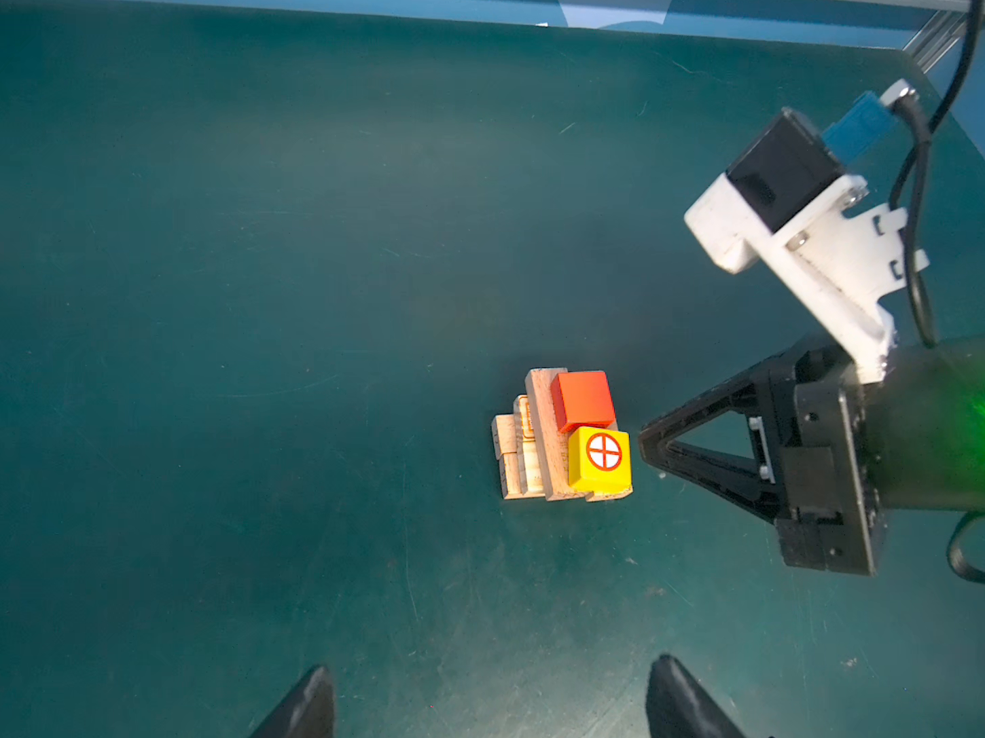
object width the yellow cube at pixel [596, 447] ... 35 millimetres
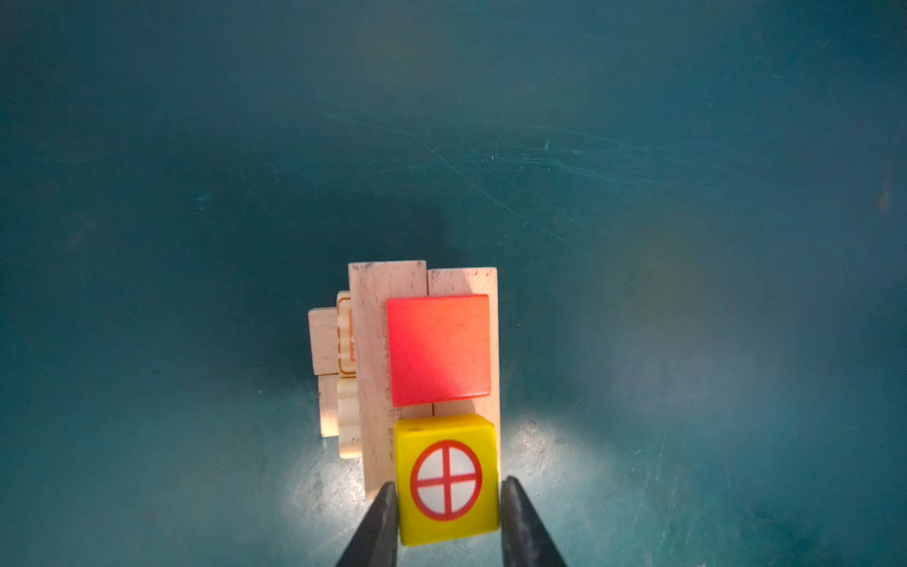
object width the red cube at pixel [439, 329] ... 30 millimetres
